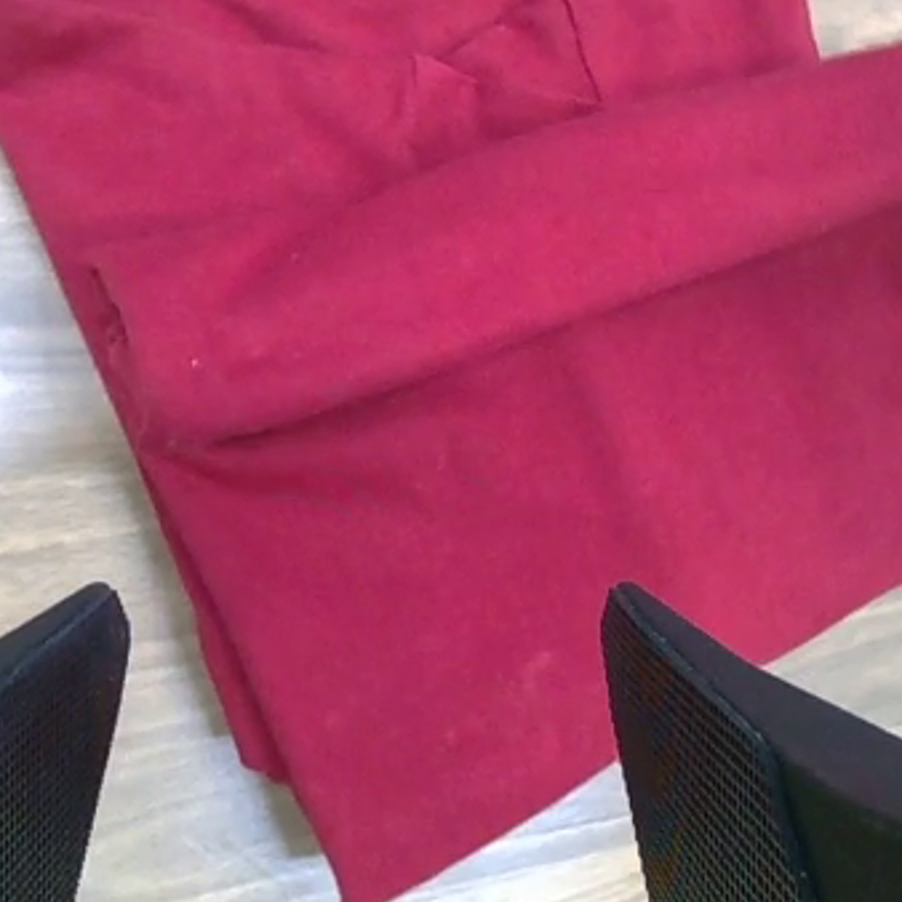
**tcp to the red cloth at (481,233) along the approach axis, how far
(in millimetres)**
Roughly 124mm

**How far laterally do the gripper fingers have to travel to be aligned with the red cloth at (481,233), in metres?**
Right: 0.025m

